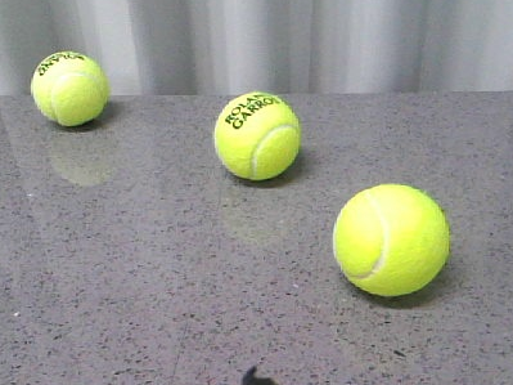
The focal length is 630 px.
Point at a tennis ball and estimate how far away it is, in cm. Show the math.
Position in the image: (392, 238)
Edges: (333, 240), (449, 240)
Size in pixels = 449 − 333 = 116 px
Physical size ≈ 6.5 cm
Depth = focal length × physical size / size in pixels = 630 × 6.5 / 116 = 35.3 cm
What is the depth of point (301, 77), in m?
0.67
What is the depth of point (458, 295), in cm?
38.4
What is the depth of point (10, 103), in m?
0.66
